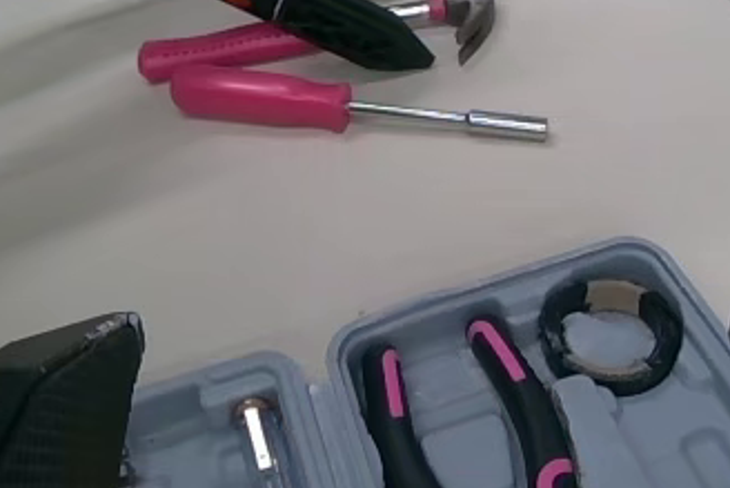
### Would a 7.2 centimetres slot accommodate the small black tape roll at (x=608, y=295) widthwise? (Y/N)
Y

